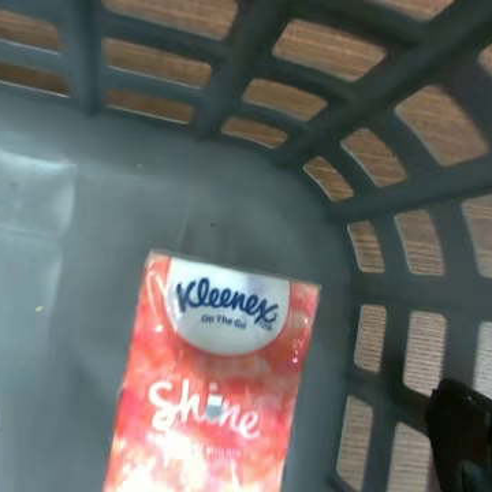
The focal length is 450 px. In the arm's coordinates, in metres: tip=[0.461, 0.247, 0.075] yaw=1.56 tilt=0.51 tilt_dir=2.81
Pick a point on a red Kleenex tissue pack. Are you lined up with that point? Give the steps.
Red Kleenex tissue pack: at (217, 315)
Spot straight below the gripper: (192, 373)
Gap right in the image ≈ 0.007 m
Gap up in the image ≈ 0.016 m
Image right, in the arm's axes = (cos(yaw), sin(yaw)) = (cos(1.56), sin(1.56)) = (0.011, 1.000)
Image up, in the arm's axes = (-sin(yaw), cos(yaw)) = (-1.000, 0.011)
Move = gap right × image right + gap up × image up = 0.007 × (0.011, 1.000) + 0.016 × (-1.000, 0.011) = (-0.016, 0.007) m
Target = tip + move = (0.461, 0.247) + (-0.016, 0.007) = (0.445, 0.254) m
Length of the move = √((-0.016)² + 0.007²) = 0.017 m
Lined up (within 0.02 m)? 0.017 < 0.02, so yes
